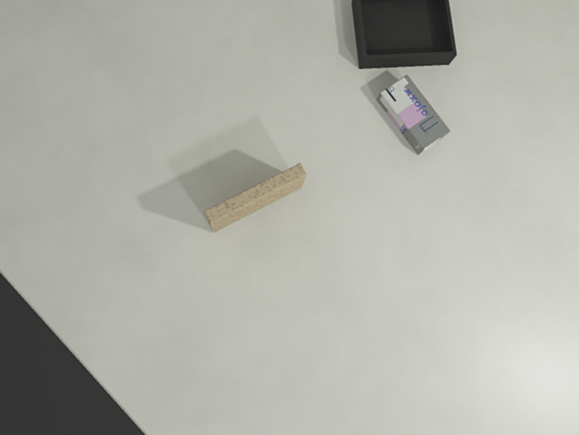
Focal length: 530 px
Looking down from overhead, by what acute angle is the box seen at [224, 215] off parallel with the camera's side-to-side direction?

28°

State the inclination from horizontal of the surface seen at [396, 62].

90°

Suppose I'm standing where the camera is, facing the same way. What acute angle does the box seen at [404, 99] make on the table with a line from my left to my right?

54°

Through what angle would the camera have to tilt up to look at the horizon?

79°

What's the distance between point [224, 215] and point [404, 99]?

0.188 m

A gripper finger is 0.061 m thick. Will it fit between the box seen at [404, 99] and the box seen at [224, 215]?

yes

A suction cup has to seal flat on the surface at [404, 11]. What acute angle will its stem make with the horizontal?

90°

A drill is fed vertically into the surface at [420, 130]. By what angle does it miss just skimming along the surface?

90°

